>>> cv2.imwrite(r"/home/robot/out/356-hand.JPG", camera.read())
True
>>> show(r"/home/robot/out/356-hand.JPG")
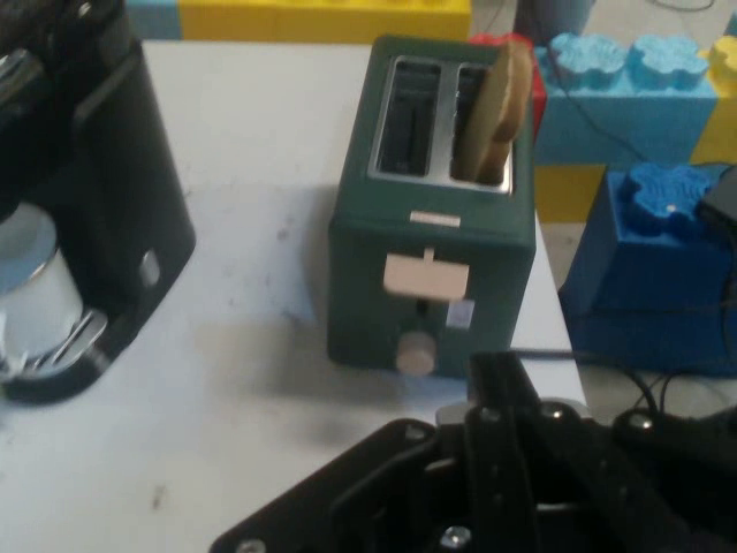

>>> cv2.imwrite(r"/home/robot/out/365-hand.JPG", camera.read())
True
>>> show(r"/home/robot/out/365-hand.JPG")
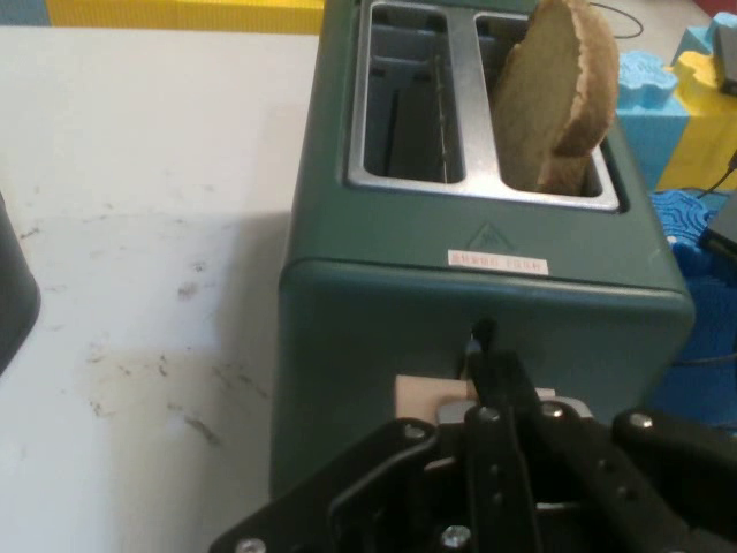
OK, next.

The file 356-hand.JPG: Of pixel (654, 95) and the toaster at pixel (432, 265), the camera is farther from pixel (654, 95).
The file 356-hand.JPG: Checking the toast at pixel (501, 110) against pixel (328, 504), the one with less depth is pixel (328, 504).
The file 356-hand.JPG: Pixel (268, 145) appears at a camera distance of 0.695 m.
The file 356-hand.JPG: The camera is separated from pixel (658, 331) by 1.104 m.
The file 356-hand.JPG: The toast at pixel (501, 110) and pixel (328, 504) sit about 0.352 m from each other.
